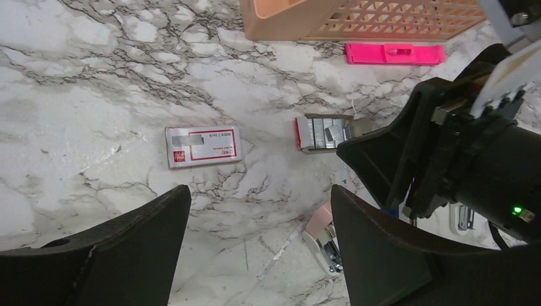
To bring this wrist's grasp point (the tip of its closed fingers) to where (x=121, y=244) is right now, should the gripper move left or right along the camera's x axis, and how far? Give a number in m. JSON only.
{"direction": "left", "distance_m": 0.037}

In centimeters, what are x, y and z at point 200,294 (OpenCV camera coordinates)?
(-6.9, 13.0, 25.9)

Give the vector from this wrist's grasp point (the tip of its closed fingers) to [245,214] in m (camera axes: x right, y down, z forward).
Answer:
(-0.021, 0.041, 0.133)

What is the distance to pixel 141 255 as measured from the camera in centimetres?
9.3

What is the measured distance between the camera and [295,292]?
0.292 m

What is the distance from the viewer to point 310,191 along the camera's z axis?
31.0 cm

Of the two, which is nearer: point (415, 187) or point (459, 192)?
point (459, 192)

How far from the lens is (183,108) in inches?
10.71

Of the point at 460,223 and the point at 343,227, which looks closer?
the point at 343,227

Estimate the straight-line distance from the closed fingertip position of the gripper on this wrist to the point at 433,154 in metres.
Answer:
0.108

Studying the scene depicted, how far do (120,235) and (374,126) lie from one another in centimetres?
32.7

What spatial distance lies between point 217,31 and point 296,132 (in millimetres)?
138

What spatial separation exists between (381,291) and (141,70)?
0.269 metres

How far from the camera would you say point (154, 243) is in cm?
10.2

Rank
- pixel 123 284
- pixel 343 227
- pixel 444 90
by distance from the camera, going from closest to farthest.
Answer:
pixel 123 284 < pixel 343 227 < pixel 444 90

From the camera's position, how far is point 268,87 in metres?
0.306

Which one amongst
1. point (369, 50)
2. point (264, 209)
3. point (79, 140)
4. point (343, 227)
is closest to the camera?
point (343, 227)

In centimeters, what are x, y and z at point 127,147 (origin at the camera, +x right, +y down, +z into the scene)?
(-13.3, -0.8, 25.1)

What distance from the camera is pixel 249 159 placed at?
290 mm

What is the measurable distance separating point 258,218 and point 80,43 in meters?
0.233

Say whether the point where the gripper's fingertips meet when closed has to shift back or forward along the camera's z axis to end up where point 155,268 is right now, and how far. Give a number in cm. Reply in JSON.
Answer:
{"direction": "back", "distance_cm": 4.5}

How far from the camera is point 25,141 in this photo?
8.88 inches

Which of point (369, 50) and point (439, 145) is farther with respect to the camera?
point (369, 50)

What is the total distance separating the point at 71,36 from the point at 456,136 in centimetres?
31.2

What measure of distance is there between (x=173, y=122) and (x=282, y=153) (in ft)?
0.385

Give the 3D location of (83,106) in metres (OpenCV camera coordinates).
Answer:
(-0.168, -0.044, 0.242)

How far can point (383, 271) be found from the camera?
8.1 cm
